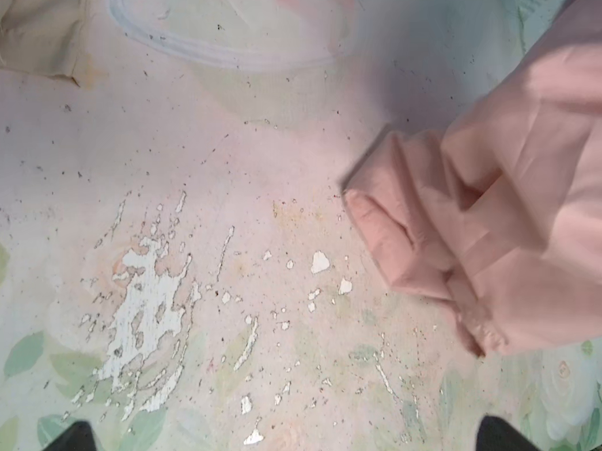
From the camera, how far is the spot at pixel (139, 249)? 10.7 inches
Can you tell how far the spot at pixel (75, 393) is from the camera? 9.6 inches
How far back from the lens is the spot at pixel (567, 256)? 9.7 inches
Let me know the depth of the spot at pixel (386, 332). 15.7 inches
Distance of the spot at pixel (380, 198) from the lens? 15.0 inches
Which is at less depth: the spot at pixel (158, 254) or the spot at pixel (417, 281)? the spot at pixel (158, 254)
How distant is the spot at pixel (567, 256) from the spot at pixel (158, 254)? 10.6 inches
